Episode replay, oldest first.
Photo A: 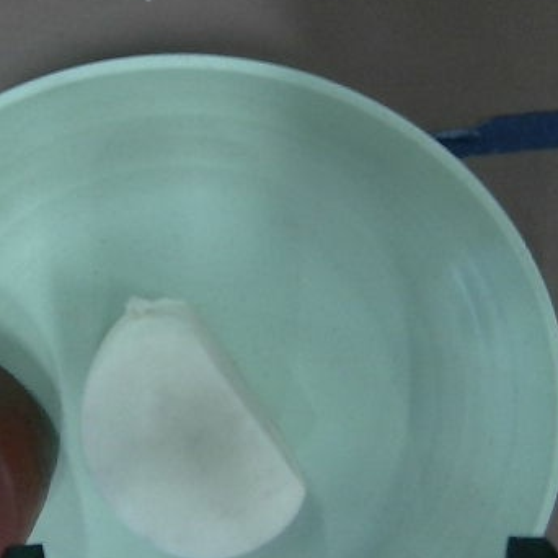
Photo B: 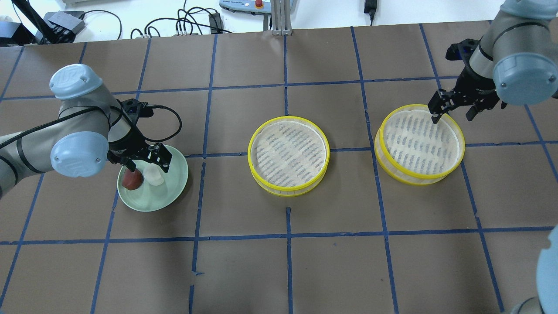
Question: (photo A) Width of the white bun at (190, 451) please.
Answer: 1.7 inches

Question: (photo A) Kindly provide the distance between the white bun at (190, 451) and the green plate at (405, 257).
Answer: 3.0 inches

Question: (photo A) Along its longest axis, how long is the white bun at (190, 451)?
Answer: 2.5 inches

